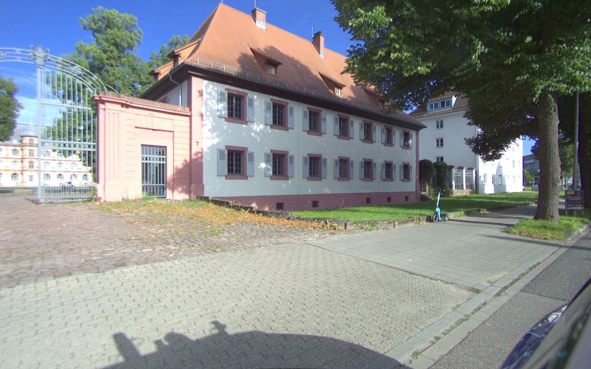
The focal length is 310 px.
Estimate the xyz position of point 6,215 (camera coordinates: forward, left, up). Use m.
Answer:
(9.17, 8.57, -0.99)

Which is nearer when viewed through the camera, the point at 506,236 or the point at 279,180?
the point at 506,236

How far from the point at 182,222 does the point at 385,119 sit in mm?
21302

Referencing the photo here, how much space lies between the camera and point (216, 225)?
8879 mm

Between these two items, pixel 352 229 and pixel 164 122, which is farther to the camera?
pixel 164 122

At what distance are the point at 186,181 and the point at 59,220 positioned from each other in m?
6.75

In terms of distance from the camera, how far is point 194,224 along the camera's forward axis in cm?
884

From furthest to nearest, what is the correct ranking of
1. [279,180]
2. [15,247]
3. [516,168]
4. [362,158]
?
[516,168] → [362,158] → [279,180] → [15,247]

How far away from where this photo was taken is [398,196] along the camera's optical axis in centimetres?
2747

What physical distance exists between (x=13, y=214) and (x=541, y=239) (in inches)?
598

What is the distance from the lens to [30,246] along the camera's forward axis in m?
5.79

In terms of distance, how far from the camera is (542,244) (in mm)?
7705

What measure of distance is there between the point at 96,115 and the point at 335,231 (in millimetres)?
11133

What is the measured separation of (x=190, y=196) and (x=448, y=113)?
41.8m

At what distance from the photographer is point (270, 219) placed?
10.1 metres

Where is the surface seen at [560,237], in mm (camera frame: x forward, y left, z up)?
(8445, -7420, -1516)

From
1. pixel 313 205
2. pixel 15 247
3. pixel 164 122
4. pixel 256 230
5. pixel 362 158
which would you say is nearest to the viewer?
pixel 15 247

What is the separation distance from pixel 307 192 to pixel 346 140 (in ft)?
17.8

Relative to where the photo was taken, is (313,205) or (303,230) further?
(313,205)

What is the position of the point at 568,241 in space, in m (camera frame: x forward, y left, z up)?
(8.12, -7.35, -1.55)

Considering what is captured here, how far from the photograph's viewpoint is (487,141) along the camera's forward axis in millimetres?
22525

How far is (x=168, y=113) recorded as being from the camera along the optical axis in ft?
47.8

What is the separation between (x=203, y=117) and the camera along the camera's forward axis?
15438 mm
